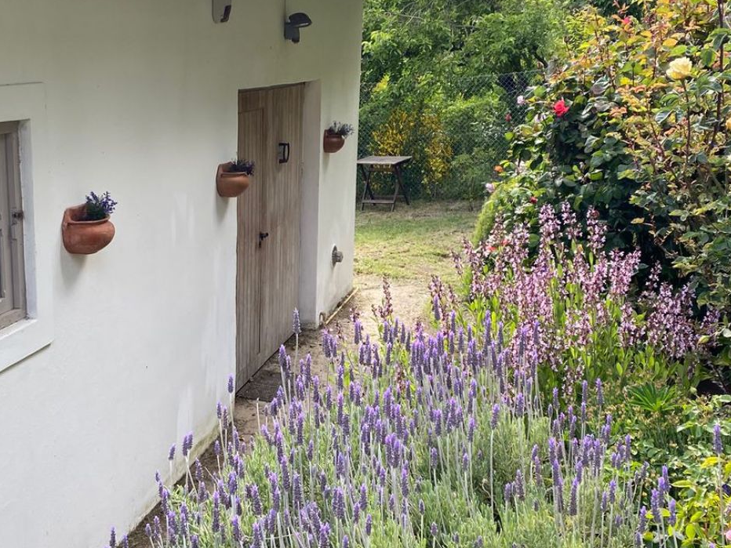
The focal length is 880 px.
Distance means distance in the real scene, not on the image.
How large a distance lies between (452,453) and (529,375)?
803 mm

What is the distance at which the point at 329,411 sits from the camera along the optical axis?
3535mm

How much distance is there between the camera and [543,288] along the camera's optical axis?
4.62m

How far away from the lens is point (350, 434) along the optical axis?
10.8 feet

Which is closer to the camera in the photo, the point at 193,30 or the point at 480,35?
the point at 193,30

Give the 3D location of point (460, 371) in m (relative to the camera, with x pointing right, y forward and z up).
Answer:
(0.40, 3.73, -0.41)

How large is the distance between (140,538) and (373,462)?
2223mm

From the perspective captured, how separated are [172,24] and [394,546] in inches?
134

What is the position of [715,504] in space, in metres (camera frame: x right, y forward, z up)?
(1.14, 2.94, -0.75)

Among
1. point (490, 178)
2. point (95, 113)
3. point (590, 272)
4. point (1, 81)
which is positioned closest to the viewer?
point (1, 81)

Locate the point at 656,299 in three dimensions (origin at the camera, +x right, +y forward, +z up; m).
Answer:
(1.56, 4.82, -0.13)

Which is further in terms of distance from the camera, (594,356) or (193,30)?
(193,30)

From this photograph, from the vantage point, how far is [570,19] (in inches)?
482

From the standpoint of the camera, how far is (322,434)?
3.48 m

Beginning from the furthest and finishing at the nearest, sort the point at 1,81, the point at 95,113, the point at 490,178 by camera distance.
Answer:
the point at 490,178 → the point at 95,113 → the point at 1,81

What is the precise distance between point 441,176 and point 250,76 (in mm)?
9326

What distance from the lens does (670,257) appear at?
5214mm

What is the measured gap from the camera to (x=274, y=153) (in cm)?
736

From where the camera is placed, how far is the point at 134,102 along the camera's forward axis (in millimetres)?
4563

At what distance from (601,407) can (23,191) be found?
256 centimetres

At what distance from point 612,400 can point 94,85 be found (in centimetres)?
282

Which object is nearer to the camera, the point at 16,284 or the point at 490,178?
the point at 16,284

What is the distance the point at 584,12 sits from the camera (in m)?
6.95
